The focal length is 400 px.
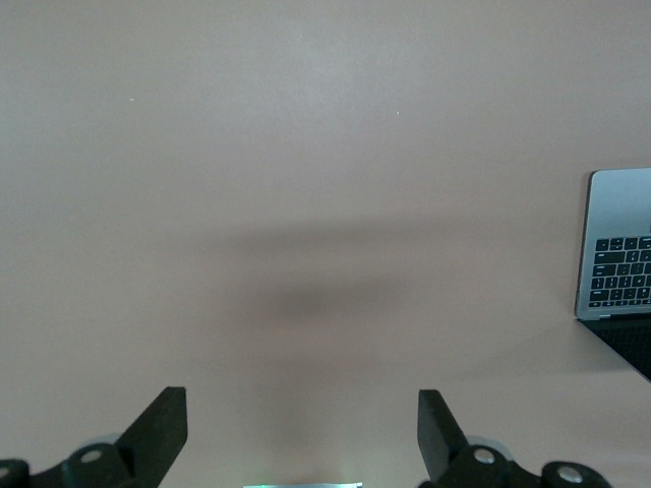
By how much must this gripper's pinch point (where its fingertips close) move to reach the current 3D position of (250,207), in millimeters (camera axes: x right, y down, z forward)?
(-91, -115, 348)

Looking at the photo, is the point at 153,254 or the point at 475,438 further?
the point at 475,438

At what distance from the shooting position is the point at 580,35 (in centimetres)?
46.2

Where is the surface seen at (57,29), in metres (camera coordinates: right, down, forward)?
(-0.315, -0.254, 0.454)

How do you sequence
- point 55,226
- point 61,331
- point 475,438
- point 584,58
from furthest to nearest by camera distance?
1. point 475,438
2. point 61,331
3. point 55,226
4. point 584,58

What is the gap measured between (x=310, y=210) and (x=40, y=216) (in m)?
0.355

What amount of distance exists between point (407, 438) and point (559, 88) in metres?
0.534

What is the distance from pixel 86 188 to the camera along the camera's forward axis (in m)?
0.503

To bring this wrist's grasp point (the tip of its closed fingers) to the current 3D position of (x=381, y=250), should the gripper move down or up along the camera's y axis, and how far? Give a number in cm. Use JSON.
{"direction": "up", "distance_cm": 5.9}

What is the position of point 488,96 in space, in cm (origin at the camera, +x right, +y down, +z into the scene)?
(19.6, -18.7, 48.0)

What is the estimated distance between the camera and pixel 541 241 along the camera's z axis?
531mm

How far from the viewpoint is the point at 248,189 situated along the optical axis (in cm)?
50.6

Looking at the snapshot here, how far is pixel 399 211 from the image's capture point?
1.695 ft

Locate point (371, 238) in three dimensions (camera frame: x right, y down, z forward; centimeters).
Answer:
(5.7, -1.3, 52.5)

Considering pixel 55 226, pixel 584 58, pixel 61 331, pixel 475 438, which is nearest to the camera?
pixel 584 58

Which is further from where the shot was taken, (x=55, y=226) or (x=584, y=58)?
(x=55, y=226)

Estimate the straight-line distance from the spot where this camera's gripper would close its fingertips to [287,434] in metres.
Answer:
0.499

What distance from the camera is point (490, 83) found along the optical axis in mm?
476

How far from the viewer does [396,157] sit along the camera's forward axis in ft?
1.632

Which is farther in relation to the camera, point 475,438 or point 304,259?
point 475,438

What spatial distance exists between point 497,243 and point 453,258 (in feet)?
0.207

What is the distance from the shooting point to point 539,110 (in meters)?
0.485

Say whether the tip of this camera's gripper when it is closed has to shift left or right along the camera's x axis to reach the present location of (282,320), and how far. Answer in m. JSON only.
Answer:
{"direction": "left", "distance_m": 0.055}

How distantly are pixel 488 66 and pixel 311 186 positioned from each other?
0.258m

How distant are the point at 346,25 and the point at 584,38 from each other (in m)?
0.283

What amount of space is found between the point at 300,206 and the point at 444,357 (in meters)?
0.302

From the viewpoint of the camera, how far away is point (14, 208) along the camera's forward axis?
20.05 inches
